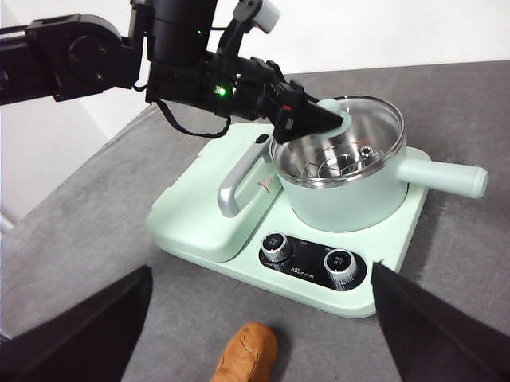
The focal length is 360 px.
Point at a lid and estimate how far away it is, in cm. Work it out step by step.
Position in the image: (308, 167)
Opposite edges: (273, 161), (402, 118)
Apparent span = sqrt((402 - 273)**2 + (161 - 118)**2) = 136 px
Real span ~ 15.5 cm
Distance from the camera = focal length * real span / apparent span = 360 * 15.5 / 136 = 41.0 cm
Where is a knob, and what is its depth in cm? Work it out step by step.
Position in the image: (340, 266)
Opposite edges: (333, 250), (349, 282)
Apparent span = sqrt((349 - 333)**2 + (282 - 250)**2) = 36 px
Real span ~ 3.8 cm
Distance from the camera = focal length * real span / apparent span = 360 * 3.8 / 36 = 38.0 cm
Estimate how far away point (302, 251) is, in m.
0.436
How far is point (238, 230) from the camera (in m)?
0.462
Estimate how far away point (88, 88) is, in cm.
32.6
